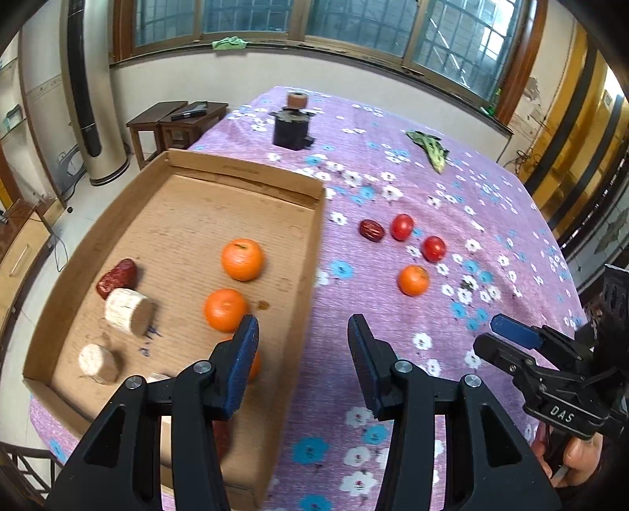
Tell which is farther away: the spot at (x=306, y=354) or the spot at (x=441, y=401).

The spot at (x=306, y=354), it's more distant.

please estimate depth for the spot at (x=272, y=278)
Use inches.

It's 8.5 inches away.

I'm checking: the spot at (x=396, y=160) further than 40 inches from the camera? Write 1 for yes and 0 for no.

0

